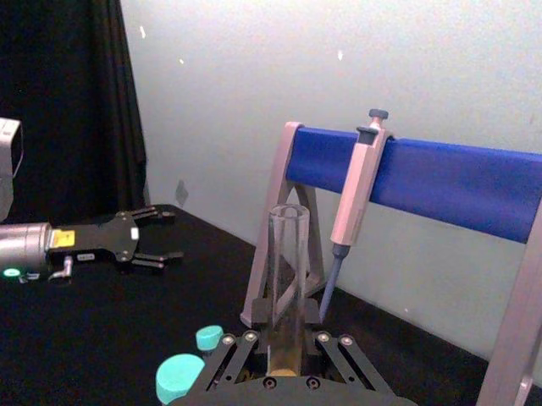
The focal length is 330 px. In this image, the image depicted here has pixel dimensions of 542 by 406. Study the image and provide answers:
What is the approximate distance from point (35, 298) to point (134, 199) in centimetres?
54.8

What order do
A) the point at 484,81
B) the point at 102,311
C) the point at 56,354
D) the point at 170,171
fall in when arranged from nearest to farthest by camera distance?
the point at 484,81, the point at 56,354, the point at 102,311, the point at 170,171

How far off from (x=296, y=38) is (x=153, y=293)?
0.460 metres

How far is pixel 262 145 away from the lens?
626mm

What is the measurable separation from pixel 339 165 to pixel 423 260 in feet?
0.617

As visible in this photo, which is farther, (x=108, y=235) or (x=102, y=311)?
(x=102, y=311)

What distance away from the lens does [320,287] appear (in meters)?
0.543

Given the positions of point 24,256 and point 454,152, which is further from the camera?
point 24,256

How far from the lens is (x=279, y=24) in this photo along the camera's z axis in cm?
53.5

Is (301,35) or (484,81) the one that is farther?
(301,35)

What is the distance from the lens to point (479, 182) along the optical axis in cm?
27.2

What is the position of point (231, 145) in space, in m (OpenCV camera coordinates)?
(-0.077, -0.120, 0.696)

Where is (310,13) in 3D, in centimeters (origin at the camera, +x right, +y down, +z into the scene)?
(6.1, -28.0, 48.9)

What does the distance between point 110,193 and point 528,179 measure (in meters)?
1.020

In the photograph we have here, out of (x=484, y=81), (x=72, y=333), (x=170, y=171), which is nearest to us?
(x=484, y=81)

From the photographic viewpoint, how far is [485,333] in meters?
0.404

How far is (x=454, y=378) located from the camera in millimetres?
377

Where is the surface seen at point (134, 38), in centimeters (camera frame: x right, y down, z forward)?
(-36.4, -44.7, 89.4)

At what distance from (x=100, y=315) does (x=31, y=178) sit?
584 mm

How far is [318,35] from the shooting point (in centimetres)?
48.8

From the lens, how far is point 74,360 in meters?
0.391

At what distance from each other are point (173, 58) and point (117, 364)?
0.661 metres

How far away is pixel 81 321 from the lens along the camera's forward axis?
0.458 m
